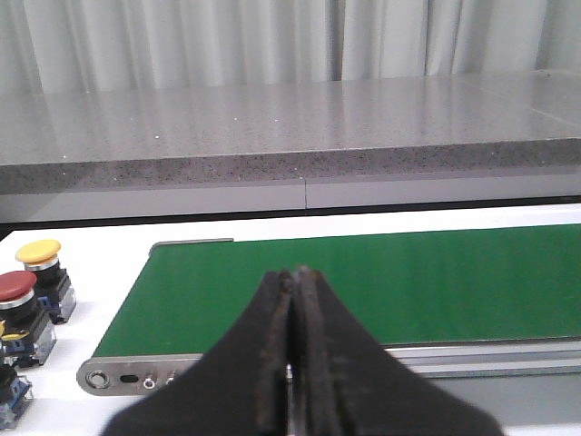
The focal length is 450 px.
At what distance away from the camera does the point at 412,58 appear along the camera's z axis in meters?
1.037

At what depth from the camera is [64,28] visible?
1019 mm

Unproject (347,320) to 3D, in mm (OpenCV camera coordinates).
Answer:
(11, 23, 85)

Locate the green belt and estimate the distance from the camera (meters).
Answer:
(363, 281), 0.352 meters

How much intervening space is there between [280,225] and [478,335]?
1.142 feet

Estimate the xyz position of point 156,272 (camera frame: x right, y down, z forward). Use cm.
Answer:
(-11.4, 6.2, 38.1)

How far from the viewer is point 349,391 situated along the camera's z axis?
0.061 meters

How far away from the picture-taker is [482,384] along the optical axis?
1.107 ft

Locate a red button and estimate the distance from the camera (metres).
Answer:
(15, 287), 0.357 metres

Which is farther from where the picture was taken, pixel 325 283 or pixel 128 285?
pixel 128 285

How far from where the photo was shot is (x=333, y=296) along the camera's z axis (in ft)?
0.316

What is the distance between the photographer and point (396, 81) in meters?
1.062

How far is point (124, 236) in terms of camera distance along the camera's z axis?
0.597 metres

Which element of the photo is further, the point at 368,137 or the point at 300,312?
the point at 368,137

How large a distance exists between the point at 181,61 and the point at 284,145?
0.550 m

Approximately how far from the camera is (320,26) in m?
1.007

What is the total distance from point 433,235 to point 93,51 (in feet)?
3.060

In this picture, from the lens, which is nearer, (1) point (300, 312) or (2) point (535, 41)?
(1) point (300, 312)

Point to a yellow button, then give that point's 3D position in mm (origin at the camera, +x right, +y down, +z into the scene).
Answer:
[39,252], at (-229, 48, 410)

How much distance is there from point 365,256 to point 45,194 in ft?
1.512
